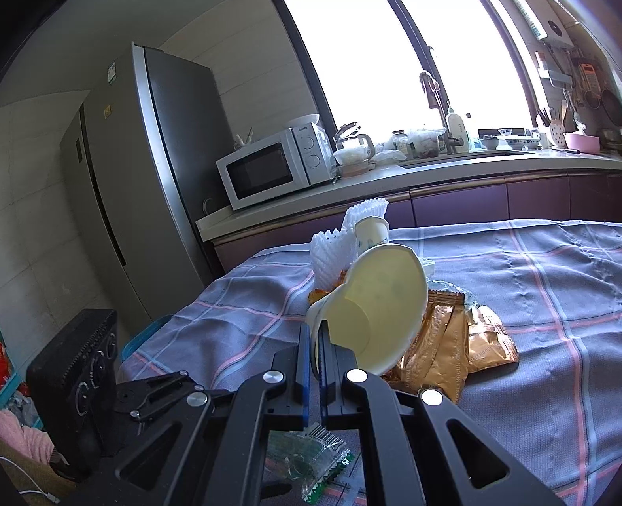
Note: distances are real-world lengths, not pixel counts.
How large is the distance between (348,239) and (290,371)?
0.21 metres

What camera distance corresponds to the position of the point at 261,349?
25.8cm

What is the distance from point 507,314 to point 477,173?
58.4 cm

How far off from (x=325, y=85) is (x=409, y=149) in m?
0.60

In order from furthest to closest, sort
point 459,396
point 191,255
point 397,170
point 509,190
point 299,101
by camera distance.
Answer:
point 299,101 > point 191,255 > point 397,170 > point 509,190 > point 459,396

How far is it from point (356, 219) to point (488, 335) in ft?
0.65

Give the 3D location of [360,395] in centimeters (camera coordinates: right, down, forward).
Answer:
(1.6, 4.6, 6.8)

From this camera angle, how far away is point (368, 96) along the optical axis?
1131 mm

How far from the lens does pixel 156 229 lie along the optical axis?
810 mm

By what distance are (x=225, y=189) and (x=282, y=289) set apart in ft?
2.93

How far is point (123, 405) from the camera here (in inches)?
4.30

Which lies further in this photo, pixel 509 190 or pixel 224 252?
pixel 224 252

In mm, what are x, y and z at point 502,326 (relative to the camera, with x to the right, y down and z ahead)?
(172, 62, 160)

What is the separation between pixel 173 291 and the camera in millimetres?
921

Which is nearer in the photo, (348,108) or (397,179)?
(397,179)

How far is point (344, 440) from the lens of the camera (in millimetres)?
132

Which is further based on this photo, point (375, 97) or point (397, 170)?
point (375, 97)

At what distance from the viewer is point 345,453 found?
11.4 centimetres

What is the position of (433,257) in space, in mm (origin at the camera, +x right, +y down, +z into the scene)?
(182, 4, 328)

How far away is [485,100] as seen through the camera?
0.95 meters

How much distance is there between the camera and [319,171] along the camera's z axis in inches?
35.58

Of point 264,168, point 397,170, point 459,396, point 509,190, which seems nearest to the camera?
point 459,396

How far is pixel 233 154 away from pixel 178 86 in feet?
1.62
